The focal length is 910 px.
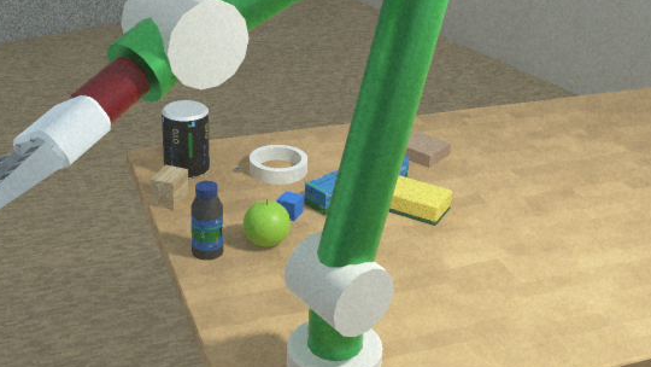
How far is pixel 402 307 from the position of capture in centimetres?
120.0

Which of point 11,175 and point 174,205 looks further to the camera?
point 174,205

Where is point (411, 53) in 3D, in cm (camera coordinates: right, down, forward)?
(8.7, -13.1, 91.2)

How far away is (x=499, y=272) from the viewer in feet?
4.203

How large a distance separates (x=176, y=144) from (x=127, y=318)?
1.149 metres

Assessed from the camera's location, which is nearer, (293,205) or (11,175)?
(11,175)

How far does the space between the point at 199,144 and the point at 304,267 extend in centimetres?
49.8

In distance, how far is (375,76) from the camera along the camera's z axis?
3.048 feet

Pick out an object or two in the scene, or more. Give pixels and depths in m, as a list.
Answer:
- can (186, 137): 1.439 m
- cube (292, 204): 1.366 m
- block (169, 187): 1.376 m
- bottle (206, 222): 1.249 m

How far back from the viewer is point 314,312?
103.0 cm

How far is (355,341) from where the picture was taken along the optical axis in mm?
1043

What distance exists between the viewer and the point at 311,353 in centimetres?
105.8

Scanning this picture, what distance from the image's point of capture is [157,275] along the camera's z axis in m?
2.649

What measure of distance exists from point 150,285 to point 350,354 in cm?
164.7

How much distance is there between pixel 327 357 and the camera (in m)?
1.046

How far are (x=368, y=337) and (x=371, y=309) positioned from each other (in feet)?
0.272

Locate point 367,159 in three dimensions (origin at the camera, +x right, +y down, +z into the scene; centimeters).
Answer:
(4.4, -2.5, 95.2)
